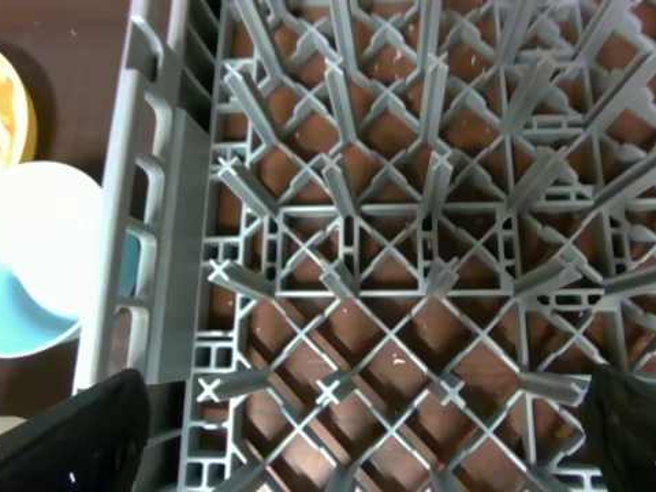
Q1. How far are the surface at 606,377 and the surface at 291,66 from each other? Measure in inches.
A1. 11.7 in

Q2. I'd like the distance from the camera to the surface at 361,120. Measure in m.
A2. 0.304 m

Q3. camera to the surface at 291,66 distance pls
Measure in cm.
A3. 32.3 cm

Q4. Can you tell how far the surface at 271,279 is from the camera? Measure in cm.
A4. 29.3 cm

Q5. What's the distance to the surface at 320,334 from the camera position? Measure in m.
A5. 0.288 m

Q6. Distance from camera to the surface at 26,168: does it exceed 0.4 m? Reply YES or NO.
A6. NO

